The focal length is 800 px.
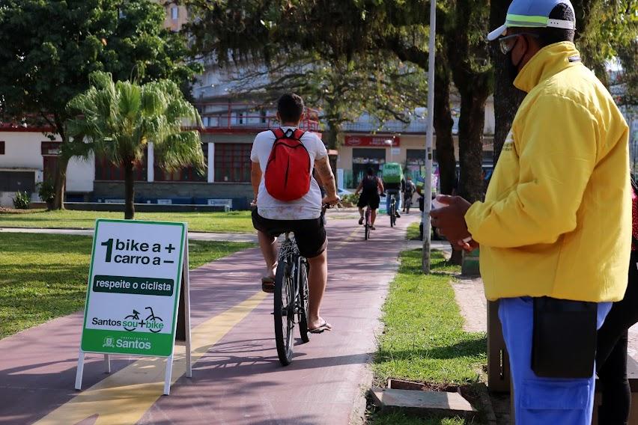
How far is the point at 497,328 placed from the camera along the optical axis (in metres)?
4.93

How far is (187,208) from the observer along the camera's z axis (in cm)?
3662

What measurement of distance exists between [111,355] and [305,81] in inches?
1079

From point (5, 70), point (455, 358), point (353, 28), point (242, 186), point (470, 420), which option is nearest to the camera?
point (470, 420)

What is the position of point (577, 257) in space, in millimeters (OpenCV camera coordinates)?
(800, 138, 2457)

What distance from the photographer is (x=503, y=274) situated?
2.57m

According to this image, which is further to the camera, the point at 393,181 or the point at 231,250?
the point at 393,181

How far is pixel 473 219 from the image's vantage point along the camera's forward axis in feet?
8.56

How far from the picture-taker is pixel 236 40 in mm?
15117

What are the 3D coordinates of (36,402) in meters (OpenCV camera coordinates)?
(-1.59, 1.07, 4.48)

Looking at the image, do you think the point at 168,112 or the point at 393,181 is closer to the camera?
the point at 168,112

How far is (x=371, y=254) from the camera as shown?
1562 centimetres

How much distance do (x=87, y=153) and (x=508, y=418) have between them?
17.1 metres

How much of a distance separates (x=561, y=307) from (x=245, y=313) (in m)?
5.65

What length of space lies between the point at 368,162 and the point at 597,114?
60.2 metres

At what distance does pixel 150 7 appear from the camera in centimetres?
3247

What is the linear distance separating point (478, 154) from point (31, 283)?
9.07 m

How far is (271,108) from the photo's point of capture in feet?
120

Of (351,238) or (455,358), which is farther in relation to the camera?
(351,238)

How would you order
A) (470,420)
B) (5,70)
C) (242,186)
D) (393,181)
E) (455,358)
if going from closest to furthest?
(470,420)
(455,358)
(393,181)
(5,70)
(242,186)

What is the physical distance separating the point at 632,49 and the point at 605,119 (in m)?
15.6

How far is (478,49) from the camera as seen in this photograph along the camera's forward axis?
14906 mm

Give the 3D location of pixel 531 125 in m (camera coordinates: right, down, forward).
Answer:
(0.66, -0.27, 2.46)
